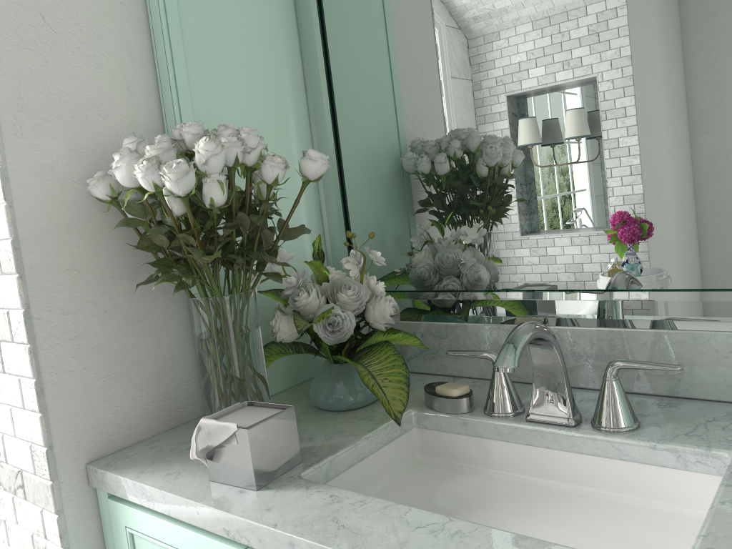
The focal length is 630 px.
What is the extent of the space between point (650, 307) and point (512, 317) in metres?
0.30

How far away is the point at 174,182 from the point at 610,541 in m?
0.89

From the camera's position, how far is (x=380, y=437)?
4.13 feet

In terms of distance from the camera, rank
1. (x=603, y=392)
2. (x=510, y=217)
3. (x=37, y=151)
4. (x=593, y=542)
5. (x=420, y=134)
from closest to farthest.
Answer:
(x=593, y=542) → (x=603, y=392) → (x=37, y=151) → (x=510, y=217) → (x=420, y=134)

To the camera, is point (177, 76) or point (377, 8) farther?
point (377, 8)

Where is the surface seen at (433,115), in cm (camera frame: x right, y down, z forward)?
(16, -31, 149)

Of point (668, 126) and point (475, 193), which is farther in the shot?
point (475, 193)

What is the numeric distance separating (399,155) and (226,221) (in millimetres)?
465

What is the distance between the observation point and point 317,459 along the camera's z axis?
114cm

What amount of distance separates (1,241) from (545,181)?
109 cm

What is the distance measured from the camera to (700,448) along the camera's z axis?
1.00m

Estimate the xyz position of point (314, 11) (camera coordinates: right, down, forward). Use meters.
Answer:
(-0.14, -0.62, 1.66)

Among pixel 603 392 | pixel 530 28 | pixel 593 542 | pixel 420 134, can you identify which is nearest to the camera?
pixel 593 542

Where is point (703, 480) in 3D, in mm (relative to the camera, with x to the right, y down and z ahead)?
(536, 369, 1005)

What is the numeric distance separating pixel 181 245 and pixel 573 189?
786 mm

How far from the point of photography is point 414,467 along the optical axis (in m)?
1.32

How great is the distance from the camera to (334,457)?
116cm

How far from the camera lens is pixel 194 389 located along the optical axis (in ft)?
4.80

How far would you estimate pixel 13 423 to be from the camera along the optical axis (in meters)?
1.28

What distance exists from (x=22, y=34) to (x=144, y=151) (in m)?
0.37

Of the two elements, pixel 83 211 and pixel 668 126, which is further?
pixel 83 211

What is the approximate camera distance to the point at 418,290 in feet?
5.21

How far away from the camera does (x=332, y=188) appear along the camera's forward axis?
1701mm
